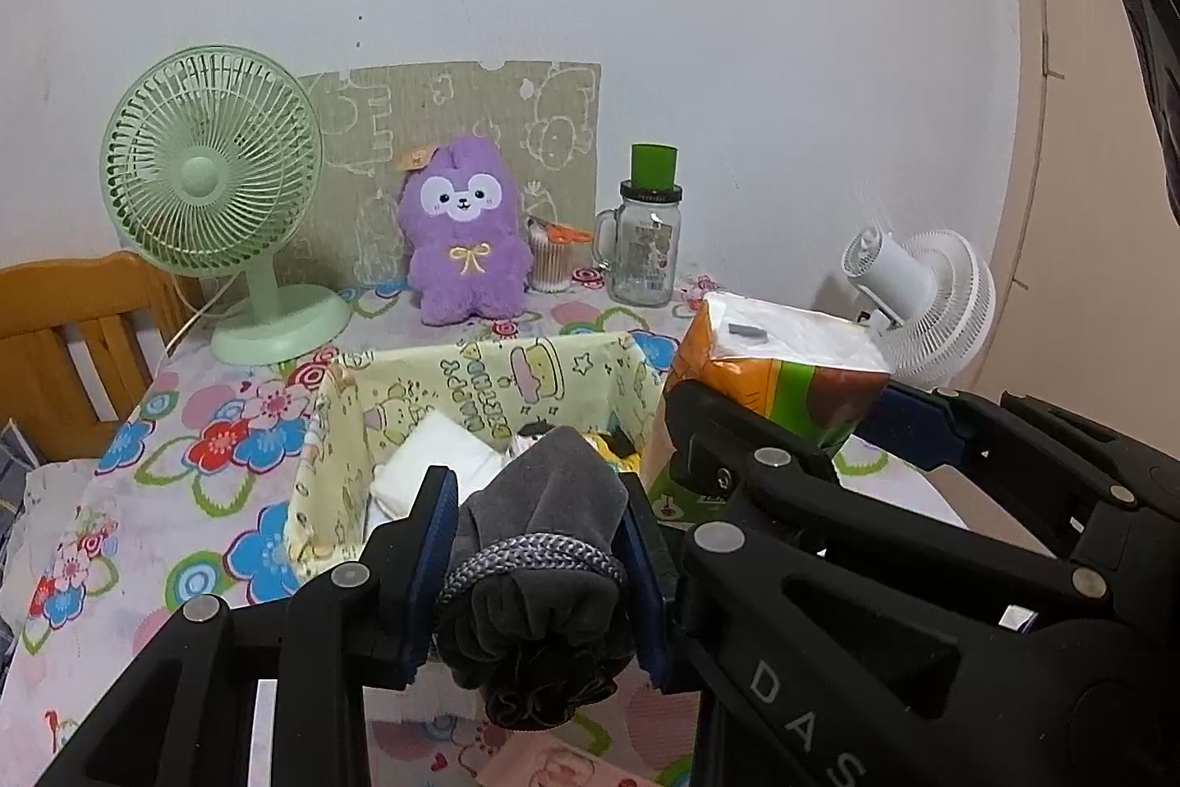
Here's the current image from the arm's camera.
Dragging the mouse pointer from the purple plush toy to the green desk fan at x=210, y=160 in this image, which way would it move, left or right?
a) left b) right

a) left

To move the green desk fan at x=210, y=160 toward the frame edge it is already nearest, should the wrist yaw left or right?
a) left b) right

b) right

For the white fan at x=931, y=286 to be kept by the crop, which half of the frame should be trimmed off, left or right?
a) left b) right

a) left

Which side of the frame, right or left, is free of the white fan at x=931, y=286?
a) right b) left

b) left

